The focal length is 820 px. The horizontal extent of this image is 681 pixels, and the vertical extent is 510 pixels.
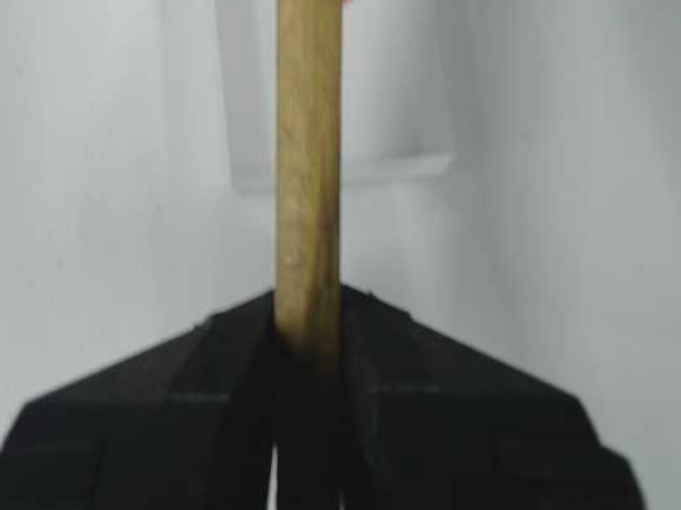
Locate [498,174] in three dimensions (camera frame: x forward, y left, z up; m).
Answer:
(0.217, -0.041, 0.021)

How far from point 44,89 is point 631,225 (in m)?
0.157

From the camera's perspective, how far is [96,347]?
0.652 ft

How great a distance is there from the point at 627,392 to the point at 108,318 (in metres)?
0.130

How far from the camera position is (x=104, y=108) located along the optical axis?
0.703ft

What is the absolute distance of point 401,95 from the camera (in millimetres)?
209

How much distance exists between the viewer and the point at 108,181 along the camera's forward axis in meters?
0.209

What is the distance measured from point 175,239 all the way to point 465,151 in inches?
3.11

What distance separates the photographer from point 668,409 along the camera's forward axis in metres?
0.206

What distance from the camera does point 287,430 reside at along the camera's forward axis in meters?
0.122

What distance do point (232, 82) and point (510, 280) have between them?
0.284 ft

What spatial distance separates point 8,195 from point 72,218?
0.058 ft

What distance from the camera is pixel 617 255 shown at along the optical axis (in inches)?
8.44

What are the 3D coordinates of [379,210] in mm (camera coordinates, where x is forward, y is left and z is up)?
(212, -10, 11)

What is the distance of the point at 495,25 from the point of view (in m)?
0.228

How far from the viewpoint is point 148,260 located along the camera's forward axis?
0.205 m

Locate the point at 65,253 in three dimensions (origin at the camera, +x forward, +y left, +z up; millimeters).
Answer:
(204, 69, 0)

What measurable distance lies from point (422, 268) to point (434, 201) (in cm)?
1.8
